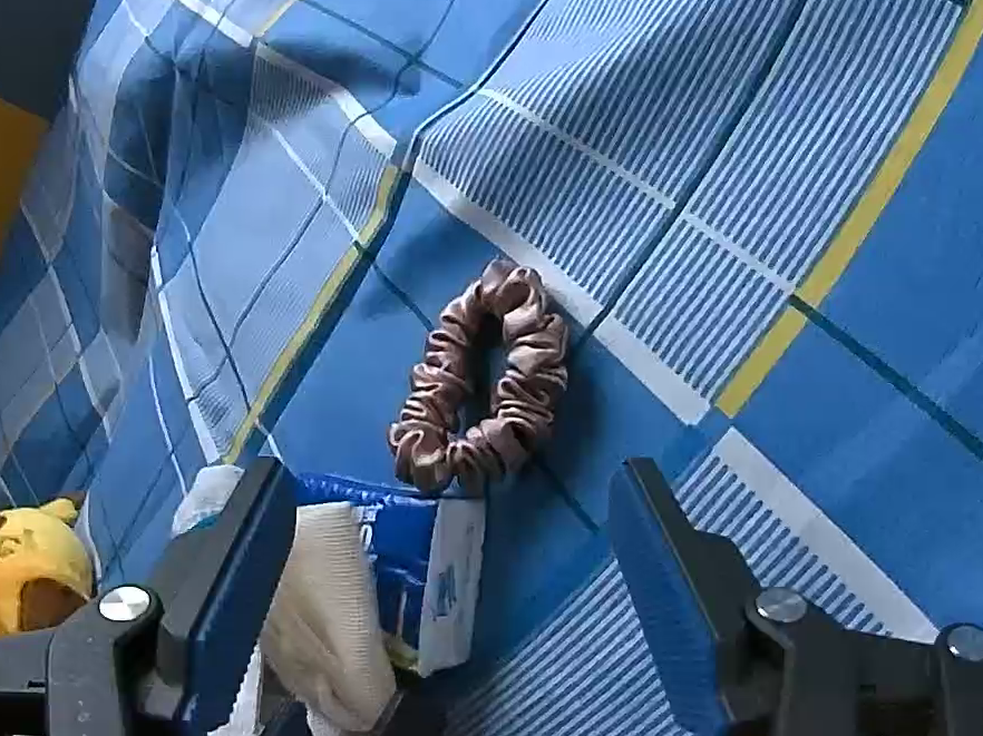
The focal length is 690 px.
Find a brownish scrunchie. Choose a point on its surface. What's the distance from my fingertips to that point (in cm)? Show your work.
Where the fingertips would meet: pixel (457, 474), depth ≈ 12.9 cm
Brownish scrunchie: pixel (506, 300), depth ≈ 19.7 cm
Ahead = object depth − fingertip depth = 19.7 − 12.9 = 6.8 cm
Right of the fingertips ≈ 1.5 cm
Down from the fingertips ≈ -3.3 cm
Straight-line distance = √(ahead² + right² + down²) = √(6.8² + 1.5² + (-3.3)²) = 7.7 cm
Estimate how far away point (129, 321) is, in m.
0.51
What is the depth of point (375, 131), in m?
0.28
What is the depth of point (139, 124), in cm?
44.5
